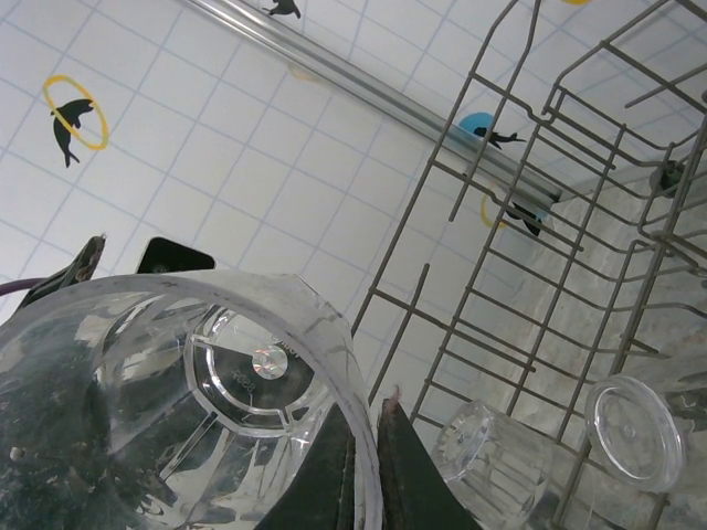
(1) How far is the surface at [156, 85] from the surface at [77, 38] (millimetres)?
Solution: 119 mm
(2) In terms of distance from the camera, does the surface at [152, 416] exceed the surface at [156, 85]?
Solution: no
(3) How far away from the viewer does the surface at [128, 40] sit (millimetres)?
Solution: 605 mm
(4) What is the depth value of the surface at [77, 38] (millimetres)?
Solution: 593 mm
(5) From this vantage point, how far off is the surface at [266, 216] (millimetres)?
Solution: 635 mm
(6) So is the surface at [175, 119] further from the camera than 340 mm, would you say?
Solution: yes
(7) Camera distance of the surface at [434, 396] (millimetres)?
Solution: 672 mm
